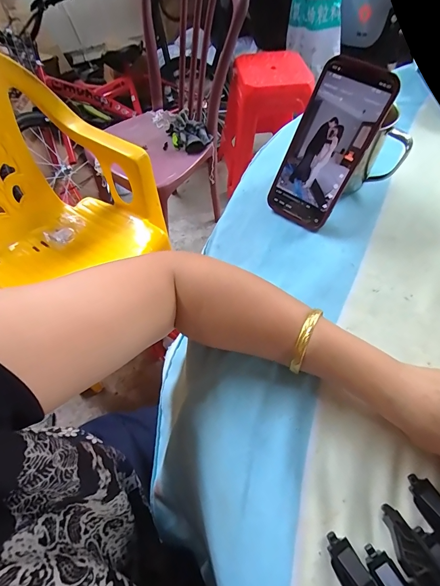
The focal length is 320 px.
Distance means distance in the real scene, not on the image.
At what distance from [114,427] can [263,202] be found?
41.1cm

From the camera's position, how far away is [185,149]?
1115mm

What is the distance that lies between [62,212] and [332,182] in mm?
955

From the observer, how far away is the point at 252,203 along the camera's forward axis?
0.408 metres

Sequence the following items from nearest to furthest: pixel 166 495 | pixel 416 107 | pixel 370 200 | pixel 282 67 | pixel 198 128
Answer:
pixel 166 495, pixel 370 200, pixel 416 107, pixel 198 128, pixel 282 67

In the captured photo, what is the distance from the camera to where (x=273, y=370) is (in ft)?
0.943

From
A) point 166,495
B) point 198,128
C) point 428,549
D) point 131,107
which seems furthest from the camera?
point 131,107

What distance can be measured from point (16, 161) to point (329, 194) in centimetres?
99.6

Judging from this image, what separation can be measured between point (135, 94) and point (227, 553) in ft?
6.201

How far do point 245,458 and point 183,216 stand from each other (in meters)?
1.551

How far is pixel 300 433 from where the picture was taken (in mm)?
262

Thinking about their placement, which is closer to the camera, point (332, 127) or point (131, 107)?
point (332, 127)

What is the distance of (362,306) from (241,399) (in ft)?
0.516

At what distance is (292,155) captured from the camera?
1.193ft

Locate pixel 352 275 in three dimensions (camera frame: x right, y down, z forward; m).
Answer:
(0.143, -0.019, 0.343)

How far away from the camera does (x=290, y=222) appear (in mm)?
388

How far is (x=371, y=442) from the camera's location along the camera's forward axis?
0.845 feet

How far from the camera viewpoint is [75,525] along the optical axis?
0.742 ft

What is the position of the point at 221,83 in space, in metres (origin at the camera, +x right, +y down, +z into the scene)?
(0.006, -0.659, 1.000)

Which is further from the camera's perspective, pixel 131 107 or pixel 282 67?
pixel 131 107

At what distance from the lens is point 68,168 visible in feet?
4.616

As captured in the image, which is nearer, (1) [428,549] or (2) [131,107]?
(1) [428,549]

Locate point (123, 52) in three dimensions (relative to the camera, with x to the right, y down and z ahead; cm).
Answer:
(-49.5, -123.9, 164.0)
